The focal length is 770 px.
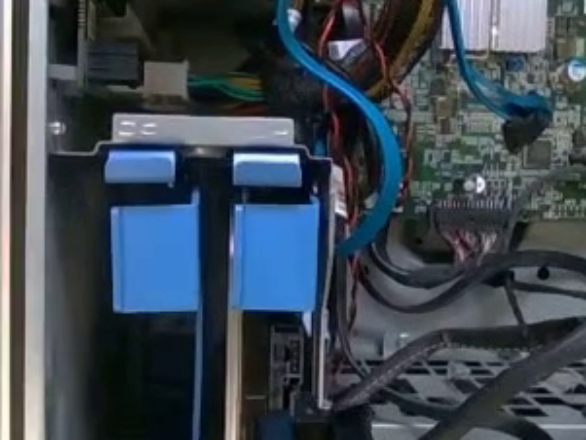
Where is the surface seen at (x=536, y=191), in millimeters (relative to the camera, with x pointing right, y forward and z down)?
(104, 336, -12)

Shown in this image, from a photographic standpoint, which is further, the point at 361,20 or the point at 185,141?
the point at 361,20

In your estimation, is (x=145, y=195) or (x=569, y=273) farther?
(x=569, y=273)

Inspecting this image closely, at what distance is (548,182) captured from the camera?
1.103 ft

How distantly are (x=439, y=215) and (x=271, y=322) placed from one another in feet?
0.495

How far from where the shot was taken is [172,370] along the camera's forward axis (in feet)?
1.079

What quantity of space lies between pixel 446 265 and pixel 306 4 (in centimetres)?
12.4

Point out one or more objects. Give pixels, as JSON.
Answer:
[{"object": "dark among black cables", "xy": [493, 392]}]

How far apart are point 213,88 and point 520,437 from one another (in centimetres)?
14.9

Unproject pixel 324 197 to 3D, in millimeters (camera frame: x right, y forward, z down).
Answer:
(7, 191, -6)

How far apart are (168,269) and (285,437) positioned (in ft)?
0.193

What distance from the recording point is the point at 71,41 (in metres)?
0.196

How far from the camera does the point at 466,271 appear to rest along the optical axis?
326 mm

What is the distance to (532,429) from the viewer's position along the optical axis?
250 mm

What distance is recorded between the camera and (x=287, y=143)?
187 millimetres

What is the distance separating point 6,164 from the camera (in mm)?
326

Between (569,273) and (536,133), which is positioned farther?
(569,273)

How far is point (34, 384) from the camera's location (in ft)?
0.564
